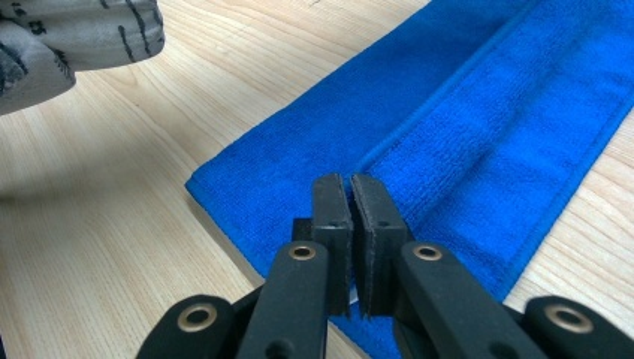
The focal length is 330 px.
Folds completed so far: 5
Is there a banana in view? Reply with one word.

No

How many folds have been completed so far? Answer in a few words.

5 folds

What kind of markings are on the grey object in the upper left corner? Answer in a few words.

Dark, black marks

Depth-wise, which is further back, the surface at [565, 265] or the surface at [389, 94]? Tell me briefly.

I'd go with the surface at [389, 94].

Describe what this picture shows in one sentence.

A black robotic gripper with its jaws together is over a folded blue cloth on a pale wooden surface, with a grey object with dark markings at the upper left.

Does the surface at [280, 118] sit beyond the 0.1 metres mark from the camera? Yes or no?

yes

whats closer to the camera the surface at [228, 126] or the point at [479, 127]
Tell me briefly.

Going with the point at [479, 127].

